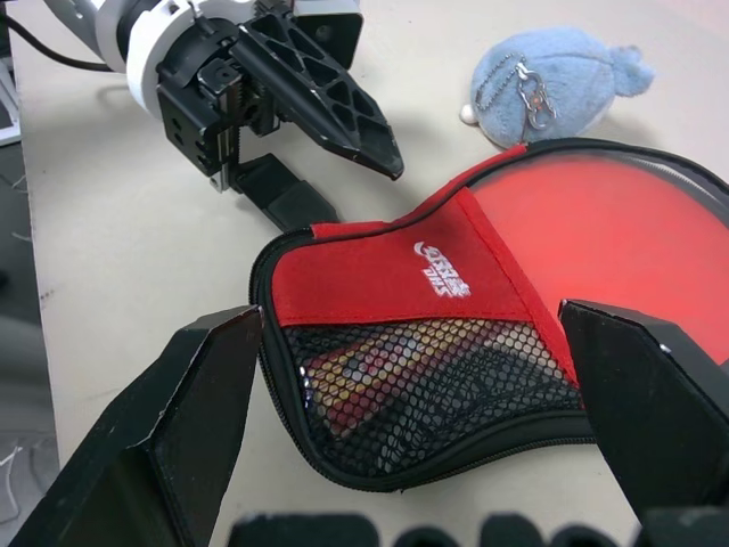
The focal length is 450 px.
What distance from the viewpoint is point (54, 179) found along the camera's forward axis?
0.855 feet

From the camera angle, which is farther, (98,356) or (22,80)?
(22,80)

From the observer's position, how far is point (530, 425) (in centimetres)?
14.5

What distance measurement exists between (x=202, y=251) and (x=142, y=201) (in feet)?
0.175

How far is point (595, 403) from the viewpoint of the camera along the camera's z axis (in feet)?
0.285

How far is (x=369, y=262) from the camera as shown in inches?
7.39

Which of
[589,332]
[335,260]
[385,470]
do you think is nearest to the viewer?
[589,332]

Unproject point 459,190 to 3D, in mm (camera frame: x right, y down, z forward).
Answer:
(49, -41, 222)

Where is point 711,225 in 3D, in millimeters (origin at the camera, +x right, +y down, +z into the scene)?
(185, -25, 235)

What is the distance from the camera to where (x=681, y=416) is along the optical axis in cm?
6.4

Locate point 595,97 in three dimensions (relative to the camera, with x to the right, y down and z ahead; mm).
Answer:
(122, -92, 232)

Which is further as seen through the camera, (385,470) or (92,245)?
(92,245)

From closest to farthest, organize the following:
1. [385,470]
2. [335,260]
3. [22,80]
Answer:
[385,470]
[335,260]
[22,80]

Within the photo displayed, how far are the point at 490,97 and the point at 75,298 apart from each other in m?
0.241

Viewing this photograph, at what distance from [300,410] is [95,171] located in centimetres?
21.0

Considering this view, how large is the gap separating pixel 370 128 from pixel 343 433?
0.102m

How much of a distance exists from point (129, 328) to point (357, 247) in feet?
0.372

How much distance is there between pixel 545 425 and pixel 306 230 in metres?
0.125

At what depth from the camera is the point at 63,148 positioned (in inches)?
10.88

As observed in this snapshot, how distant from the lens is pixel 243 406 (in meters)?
0.089

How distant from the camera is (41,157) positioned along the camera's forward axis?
0.271 m

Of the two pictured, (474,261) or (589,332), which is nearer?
(589,332)

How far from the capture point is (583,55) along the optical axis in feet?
0.753
